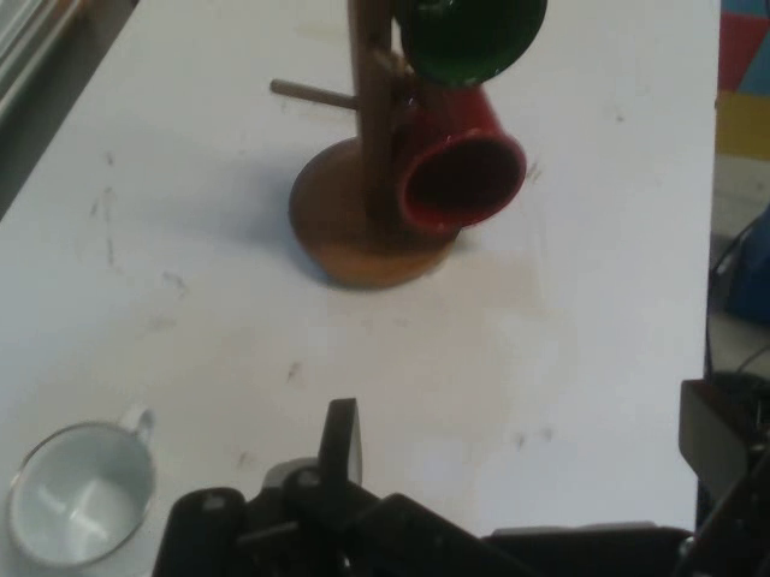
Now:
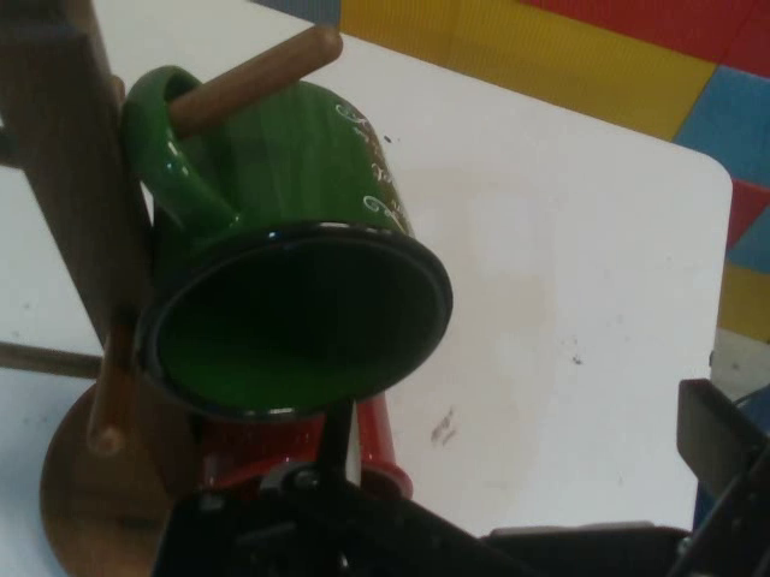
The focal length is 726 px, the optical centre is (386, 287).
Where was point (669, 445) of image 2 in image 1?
[692, 160]
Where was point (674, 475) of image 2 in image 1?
[697, 177]
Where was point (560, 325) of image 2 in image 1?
[605, 98]
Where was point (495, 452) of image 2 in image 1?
[571, 179]
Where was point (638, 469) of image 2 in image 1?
[671, 177]
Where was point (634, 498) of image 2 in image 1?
[670, 194]
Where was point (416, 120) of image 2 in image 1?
out of view
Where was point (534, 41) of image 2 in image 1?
out of view
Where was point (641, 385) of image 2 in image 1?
[669, 127]
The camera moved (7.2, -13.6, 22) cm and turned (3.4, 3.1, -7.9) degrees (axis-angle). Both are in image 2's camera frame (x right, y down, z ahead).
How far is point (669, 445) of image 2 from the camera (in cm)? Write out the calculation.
Match in image 1: (692, 160)
Lens distortion: small
With the camera's turn undone = (692, 160) rotated by (-3.4, -3.1, 7.9) degrees = (656, 245)
Disparity in y = 245 − 445 = -200 px
Pixels from centre = 245 − 287 = -42 px
Depth = (focal length × move down − pixels from centre × move ahead) / disparity = (726 × (-13.6) − (-42) × 22) / (-200) = (-9873.6 − (-924)) / (-200) = -8949.6 / (-200) = 44.7 cm
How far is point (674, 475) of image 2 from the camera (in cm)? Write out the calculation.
Match in image 1: (697, 177)
Lens distortion: small
With the camera's turn undone = (697, 177) rotated by (-3.4, -3.1, 7.9) degrees = (659, 262)
Disparity in y = 262 − 475 = -213 px
Pixels from centre = 262 − 287 = -25 px
Depth = (focal length × move down − pixels from centre × move ahead) / disparity = (726 × (-13.6) − (-25) × 22) / (-213) = (-9873.6 − (-550)) / (-213) = -9323.6 / (-213) = 43.8 cm
